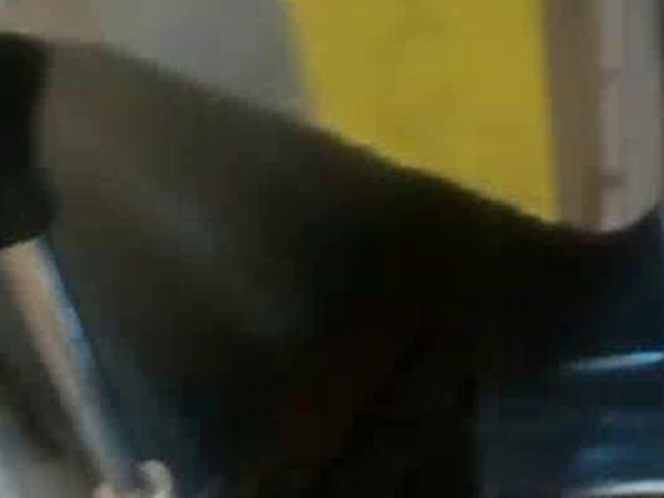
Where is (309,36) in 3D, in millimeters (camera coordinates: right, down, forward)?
(-2, -18, 133)

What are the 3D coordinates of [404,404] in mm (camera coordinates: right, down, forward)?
(15, 33, 318)

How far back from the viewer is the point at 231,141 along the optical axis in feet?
0.89

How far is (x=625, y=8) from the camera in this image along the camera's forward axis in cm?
11.3

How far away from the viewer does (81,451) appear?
264 millimetres

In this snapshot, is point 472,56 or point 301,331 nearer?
point 472,56

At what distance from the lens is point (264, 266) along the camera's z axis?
29.9 centimetres

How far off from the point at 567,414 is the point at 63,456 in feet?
0.42

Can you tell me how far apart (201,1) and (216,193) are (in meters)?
0.14

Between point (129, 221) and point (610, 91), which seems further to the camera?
point (129, 221)

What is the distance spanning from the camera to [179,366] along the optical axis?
0.28 m

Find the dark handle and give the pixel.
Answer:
(597, 449)

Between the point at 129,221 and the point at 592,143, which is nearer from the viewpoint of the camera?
the point at 592,143

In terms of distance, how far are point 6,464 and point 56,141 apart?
0.07m

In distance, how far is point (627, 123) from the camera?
12.1cm

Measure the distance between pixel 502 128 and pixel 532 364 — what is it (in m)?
0.05

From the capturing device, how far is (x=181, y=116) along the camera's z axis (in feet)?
0.84

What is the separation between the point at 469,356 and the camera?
1.063 ft

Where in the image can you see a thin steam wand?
(53, 339)
